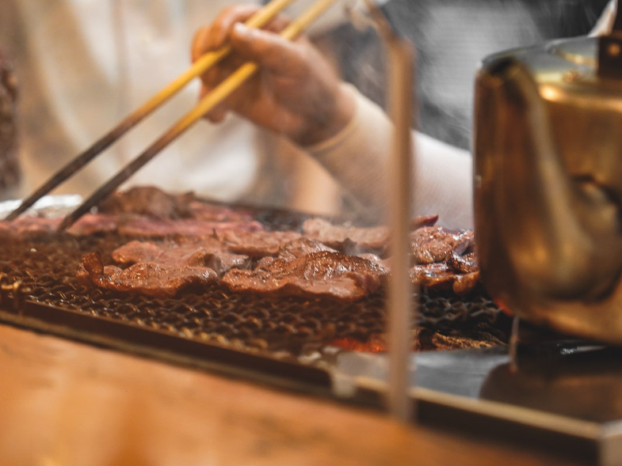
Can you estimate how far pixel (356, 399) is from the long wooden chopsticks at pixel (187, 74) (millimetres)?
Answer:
510 mm
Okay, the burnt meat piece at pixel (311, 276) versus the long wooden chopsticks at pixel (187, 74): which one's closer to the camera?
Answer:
the burnt meat piece
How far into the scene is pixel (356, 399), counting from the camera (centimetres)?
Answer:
81.5 cm
